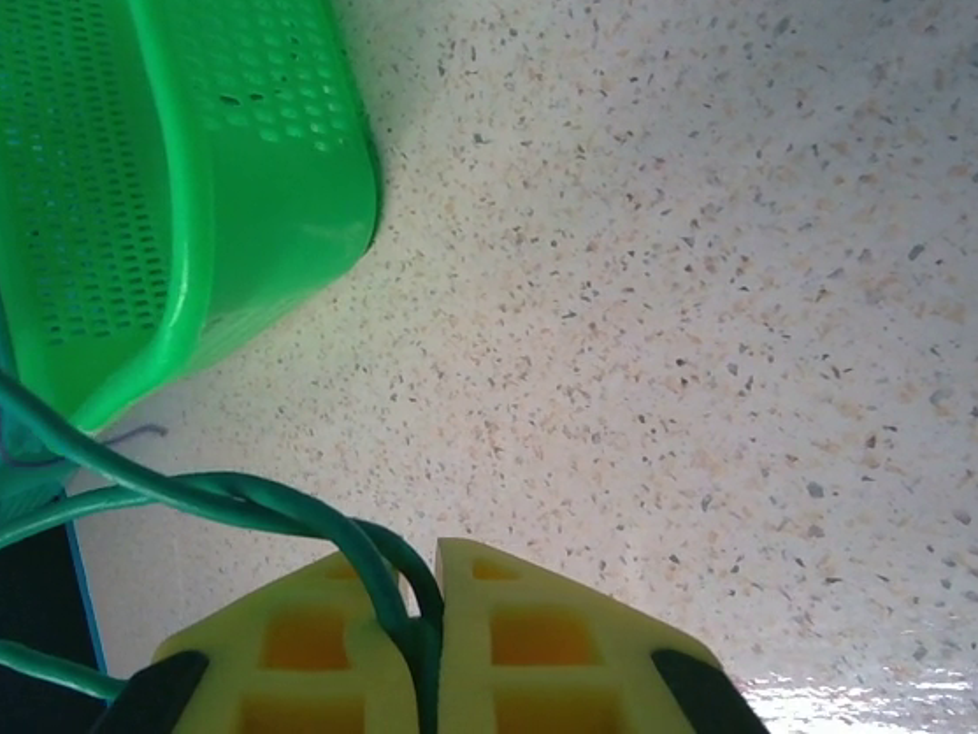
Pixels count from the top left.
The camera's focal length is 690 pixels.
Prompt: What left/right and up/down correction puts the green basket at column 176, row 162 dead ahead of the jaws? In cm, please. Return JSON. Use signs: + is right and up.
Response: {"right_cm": -6.7, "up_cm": 2.9}

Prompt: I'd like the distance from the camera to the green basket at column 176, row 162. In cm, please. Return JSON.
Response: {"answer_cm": 18.3}

